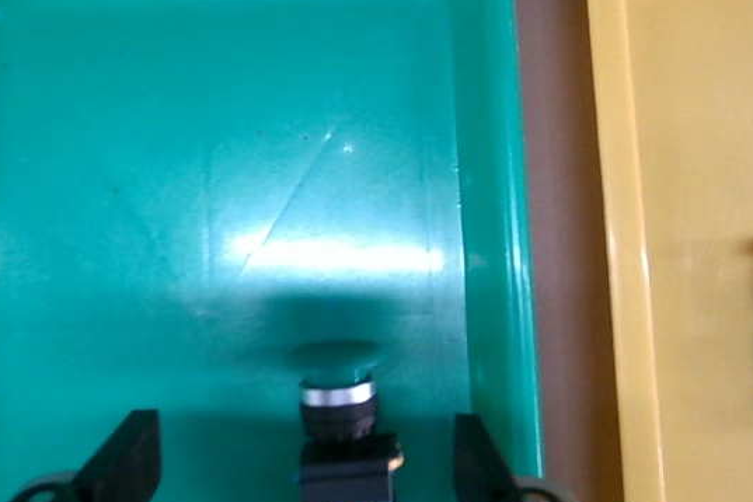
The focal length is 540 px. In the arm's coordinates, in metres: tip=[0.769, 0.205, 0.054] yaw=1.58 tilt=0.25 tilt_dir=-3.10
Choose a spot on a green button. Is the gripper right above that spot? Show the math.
Green button: at (345, 457)
Going straight down, the gripper lands at: (317, 411)
Error right in the image ≈ 0.010 m
Error up in the image ≈ -0.015 m
Image right, in the arm's axes = (cos(yaw), sin(yaw)) = (cos(1.58), sin(1.58)) = (-0.009, 1.000)
Image up, in the arm's axes = (-sin(yaw), cos(yaw)) = (-1.000, -0.009)
Move = error right × image right + error up × image up = 0.010 × (-0.009, 1.000) + (-0.015) × (-1.000, -0.009) = (0.015, 0.010) m
Target = tip + move = (0.769, 0.205) + (0.015, 0.010) = (0.784, 0.215) m
Distance to move = √(0.015² + 0.010²) = 0.018 m
Lined up (within 0.02 m)? 0.018 < 0.02, so yes
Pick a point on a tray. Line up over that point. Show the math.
Tray: at (175, 174)
Going straight down, the gripper lands at: (317, 411)
Error right in the image ≈ -0.060 m
Error up in the image ≈ 0.095 m
Image right, in the arm's axes = (cos(yaw), sin(yaw)) = (cos(1.58), sin(1.58)) = (-0.009, 1.000)
Image up, in the arm's axes = (-sin(yaw), cos(yaw)) = (-1.000, -0.009)
Move = error right × image right + error up × image up = -0.060 × (-0.009, 1.000) + 0.095 × (-1.000, -0.009) = (-0.094, -0.061) m
Target = tip + move = (0.769, 0.205) + (-0.094, -0.061) = (0.675, 0.144) m
Distance to move = √((-0.094)² + (-0.061)²) = 0.112 m
Already lined up (within 0.02 m)? 0.112 ≥ 0.02, so no
